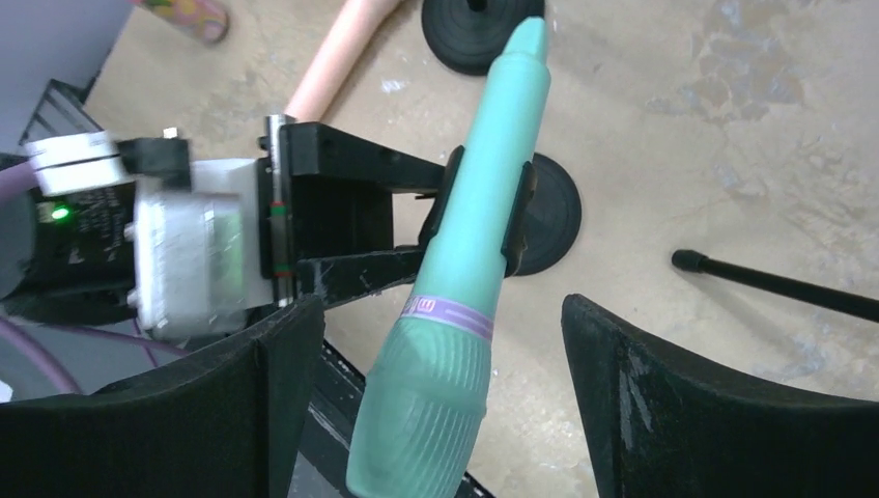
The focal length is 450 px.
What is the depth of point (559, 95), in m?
0.40
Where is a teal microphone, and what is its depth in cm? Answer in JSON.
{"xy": [422, 407], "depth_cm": 14.8}
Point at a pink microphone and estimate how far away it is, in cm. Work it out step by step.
Location: (321, 72)
Opposite edges: (324, 42), (353, 63)
Apparent span = sqrt((353 - 324)^2 + (63 - 42)^2) = 36 px
Physical span ≈ 3.2 cm
Distance from the camera = focal length * physical span / apparent span = 450 * 3.2 / 36 = 40.0 cm
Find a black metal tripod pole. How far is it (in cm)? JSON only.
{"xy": [690, 261], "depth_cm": 35.9}
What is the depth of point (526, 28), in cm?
22.7
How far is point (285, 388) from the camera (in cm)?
11.4
